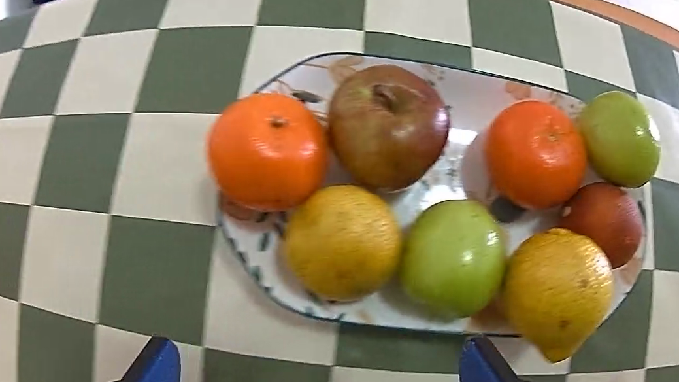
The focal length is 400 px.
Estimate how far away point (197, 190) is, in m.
0.245
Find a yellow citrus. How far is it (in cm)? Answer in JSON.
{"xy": [345, 235], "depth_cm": 17.6}
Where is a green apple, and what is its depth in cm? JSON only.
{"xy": [453, 256], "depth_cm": 17.8}
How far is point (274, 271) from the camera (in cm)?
21.2
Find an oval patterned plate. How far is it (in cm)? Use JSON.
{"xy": [476, 97], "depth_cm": 22.8}
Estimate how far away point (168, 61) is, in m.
0.262
